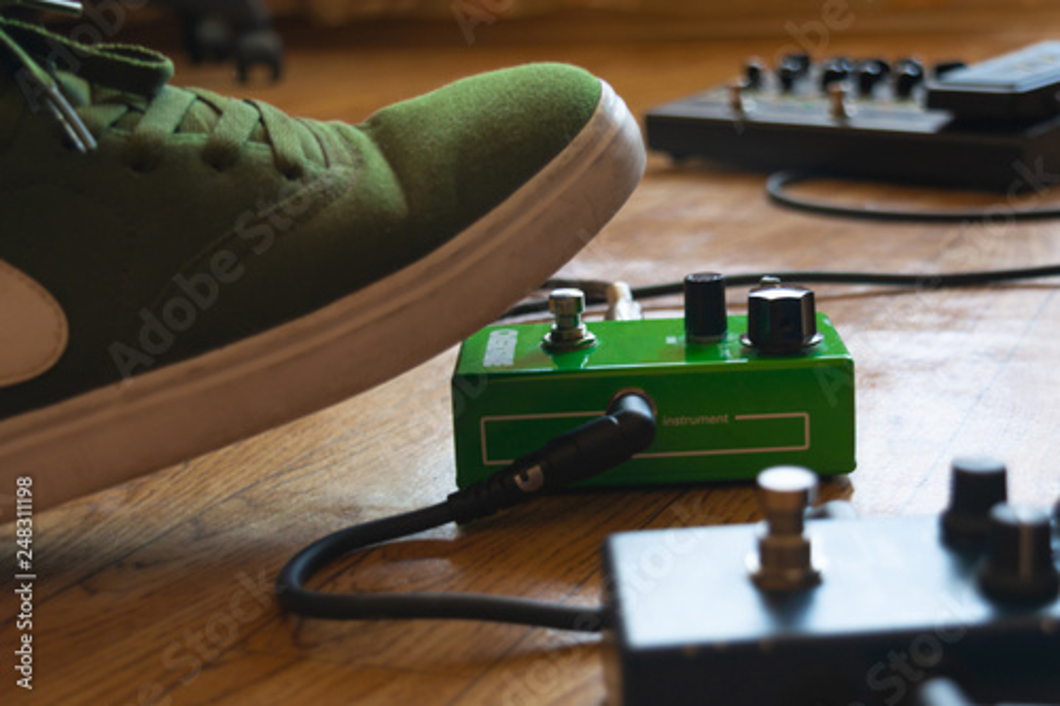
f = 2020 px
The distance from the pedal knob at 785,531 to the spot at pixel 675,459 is 110 millimeters.
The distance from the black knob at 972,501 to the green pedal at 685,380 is 105 millimeters.
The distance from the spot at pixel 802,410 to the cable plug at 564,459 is 60 millimeters.
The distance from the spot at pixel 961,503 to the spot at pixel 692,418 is 105 millimeters.
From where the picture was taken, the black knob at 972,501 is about 377 millimeters away.
